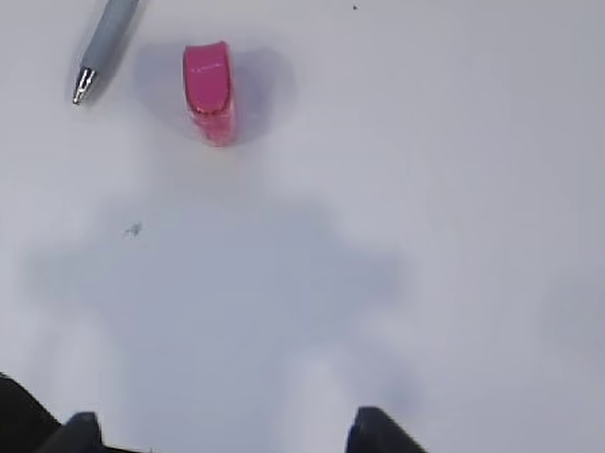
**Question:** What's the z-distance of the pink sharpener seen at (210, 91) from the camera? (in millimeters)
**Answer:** 263 mm

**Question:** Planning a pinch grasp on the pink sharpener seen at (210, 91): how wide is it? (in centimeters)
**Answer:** 1.9 cm

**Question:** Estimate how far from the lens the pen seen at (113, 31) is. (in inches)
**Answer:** 11.8 in

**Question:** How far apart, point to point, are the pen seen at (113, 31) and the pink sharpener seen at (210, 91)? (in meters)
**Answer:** 0.068 m

